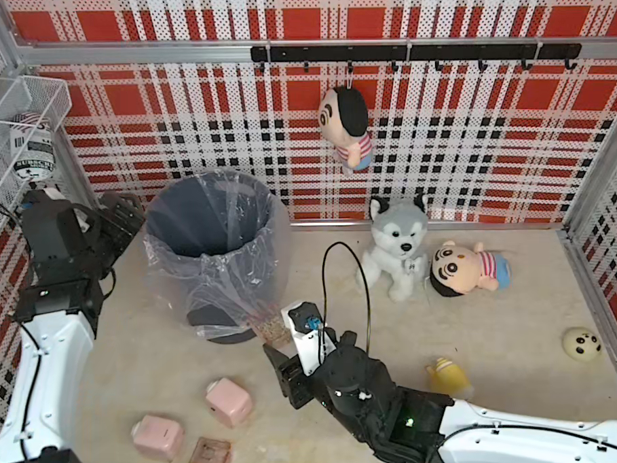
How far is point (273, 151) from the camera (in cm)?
113.2
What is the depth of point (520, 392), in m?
0.961
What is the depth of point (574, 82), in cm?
99.0
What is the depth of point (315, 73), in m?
0.969
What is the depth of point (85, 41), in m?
0.912
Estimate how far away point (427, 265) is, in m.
1.102
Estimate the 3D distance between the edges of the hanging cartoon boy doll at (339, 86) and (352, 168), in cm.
15.6
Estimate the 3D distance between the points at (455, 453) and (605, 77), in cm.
85.0
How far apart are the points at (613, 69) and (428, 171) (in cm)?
41.1
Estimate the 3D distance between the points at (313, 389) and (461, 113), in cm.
71.4
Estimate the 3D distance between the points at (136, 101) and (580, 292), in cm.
104.6
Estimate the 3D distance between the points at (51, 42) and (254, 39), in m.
0.367
